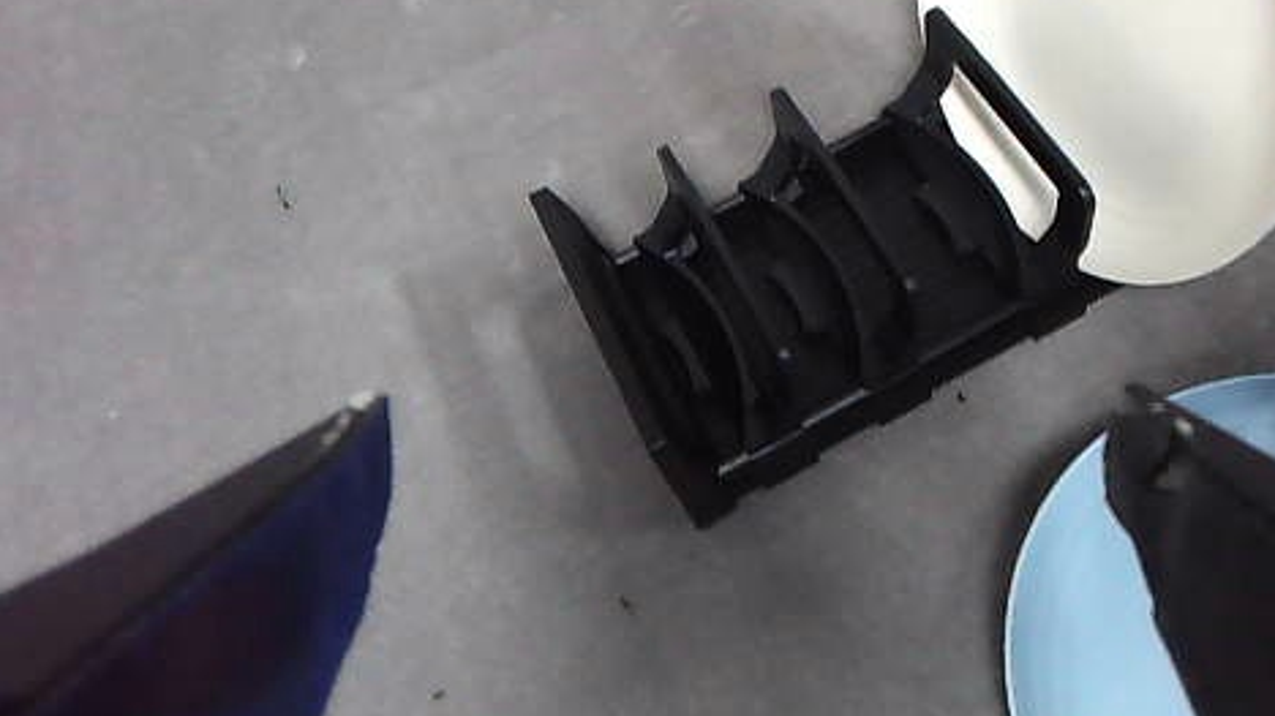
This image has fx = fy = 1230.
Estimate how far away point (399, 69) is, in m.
0.617
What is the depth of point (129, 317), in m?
0.565
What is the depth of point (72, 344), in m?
0.562
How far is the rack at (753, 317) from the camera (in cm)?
43.1
